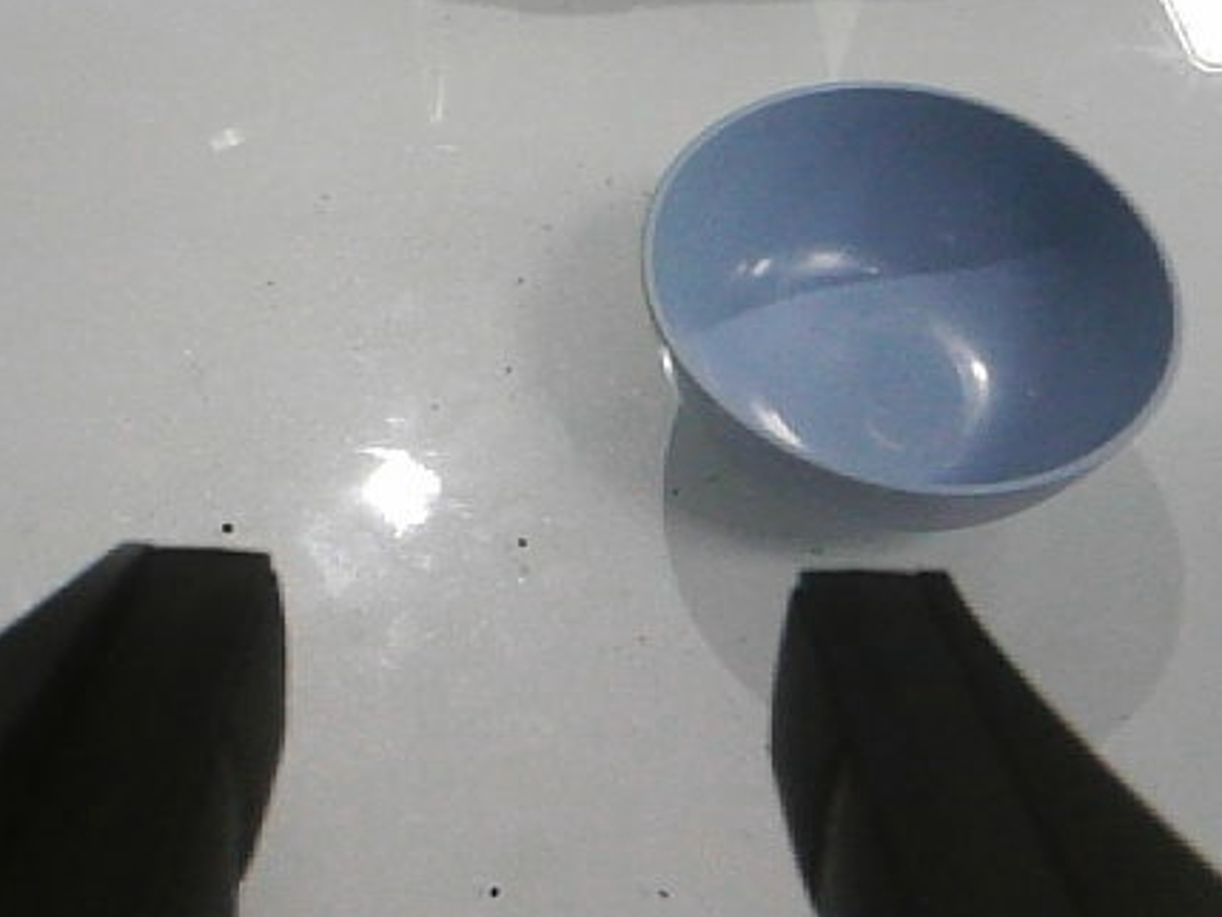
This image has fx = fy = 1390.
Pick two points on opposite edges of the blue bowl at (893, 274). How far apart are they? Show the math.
Physical size ≈ 13.2 cm
Opposite edges: (653, 205), (1166, 376)
Size in the image = √((1166 − 653)² + (376 − 205)²) = 541 px
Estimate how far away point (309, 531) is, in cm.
36.9
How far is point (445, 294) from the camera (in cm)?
41.8
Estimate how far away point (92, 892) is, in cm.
7.9
